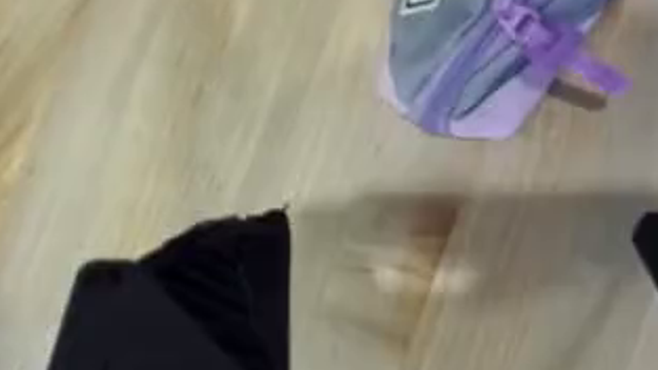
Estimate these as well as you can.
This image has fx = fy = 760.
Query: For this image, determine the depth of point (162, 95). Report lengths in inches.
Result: Approx. 15.8 inches
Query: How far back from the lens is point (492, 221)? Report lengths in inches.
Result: Approx. 14.3 inches
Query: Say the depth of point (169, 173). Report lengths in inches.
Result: Approx. 15.6 inches
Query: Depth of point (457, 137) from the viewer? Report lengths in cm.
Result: Approx. 36.9 centimeters
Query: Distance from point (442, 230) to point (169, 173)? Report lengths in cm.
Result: Approx. 14.3 centimeters
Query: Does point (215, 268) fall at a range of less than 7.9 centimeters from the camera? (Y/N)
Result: N
